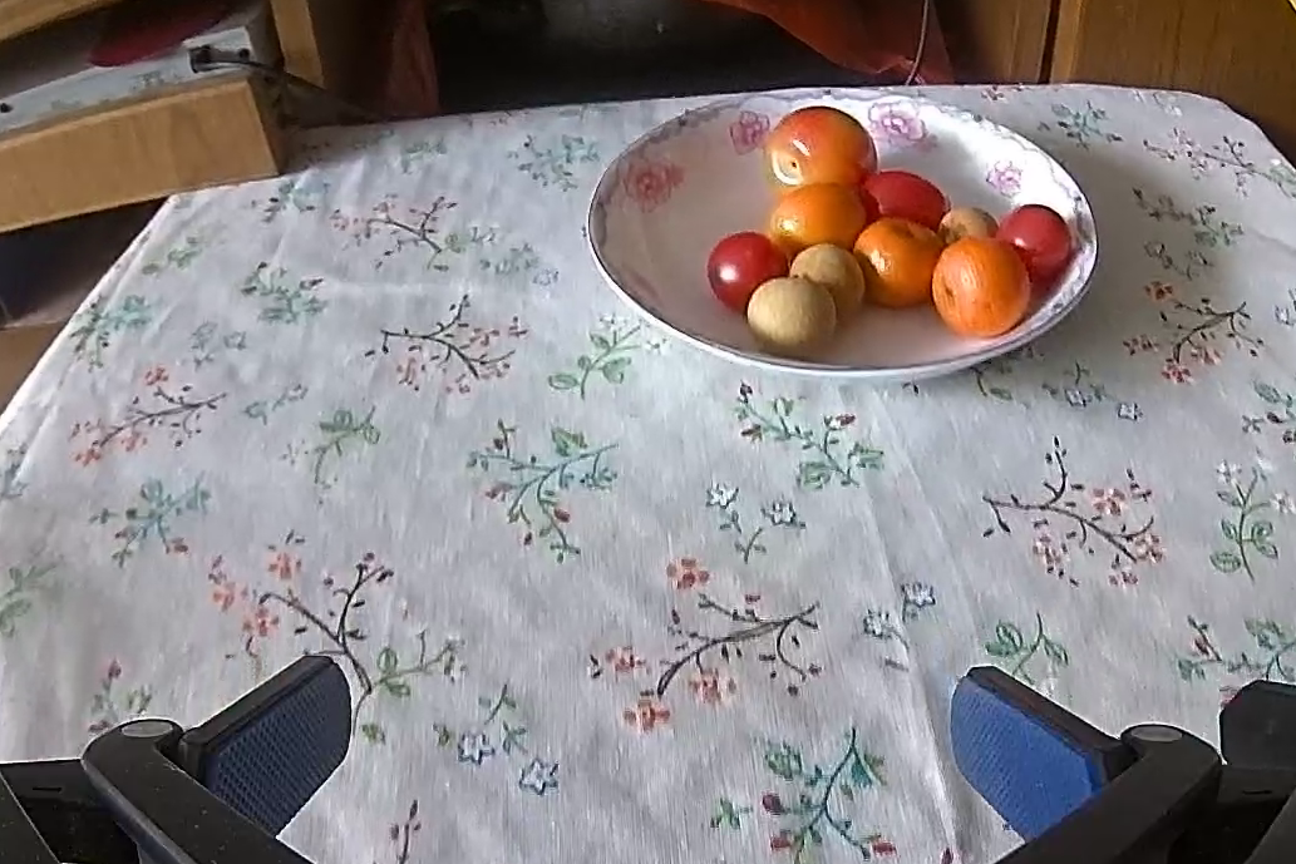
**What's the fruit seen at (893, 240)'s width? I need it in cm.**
About 2.6 cm.

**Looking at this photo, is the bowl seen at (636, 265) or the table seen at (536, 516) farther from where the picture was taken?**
That's the bowl.

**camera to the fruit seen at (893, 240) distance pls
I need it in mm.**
Estimated at 300 mm.

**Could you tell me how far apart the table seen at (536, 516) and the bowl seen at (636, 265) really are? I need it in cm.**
I get 9.9 cm.

